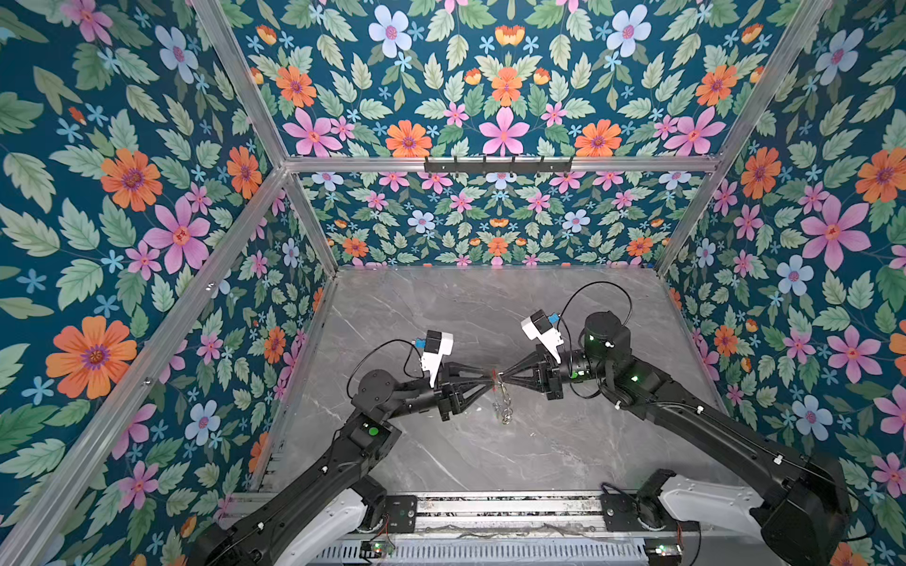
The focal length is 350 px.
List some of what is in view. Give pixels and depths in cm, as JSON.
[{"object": "black hook rail", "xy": [541, 166], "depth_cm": 93.8}, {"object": "white ventilation grille", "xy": [331, 554], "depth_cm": 71.5}, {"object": "aluminium base rail", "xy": [472, 513], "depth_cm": 76.8}]
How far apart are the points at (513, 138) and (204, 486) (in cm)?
106.2
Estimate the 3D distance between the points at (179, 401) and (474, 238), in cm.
85.5
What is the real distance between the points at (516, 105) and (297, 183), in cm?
64.7
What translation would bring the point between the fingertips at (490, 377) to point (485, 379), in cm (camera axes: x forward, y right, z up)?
-2.1, -1.0, 0.1
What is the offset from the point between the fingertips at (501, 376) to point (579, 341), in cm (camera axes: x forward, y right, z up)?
-2.4, 13.7, 6.7
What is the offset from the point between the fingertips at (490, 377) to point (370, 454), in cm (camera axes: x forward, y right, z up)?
-6.7, -19.8, -11.1
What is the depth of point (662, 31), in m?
0.730
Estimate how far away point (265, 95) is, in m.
0.824
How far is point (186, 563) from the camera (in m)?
0.418
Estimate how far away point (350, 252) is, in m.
1.218
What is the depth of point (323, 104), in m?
0.838
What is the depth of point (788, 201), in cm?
76.4
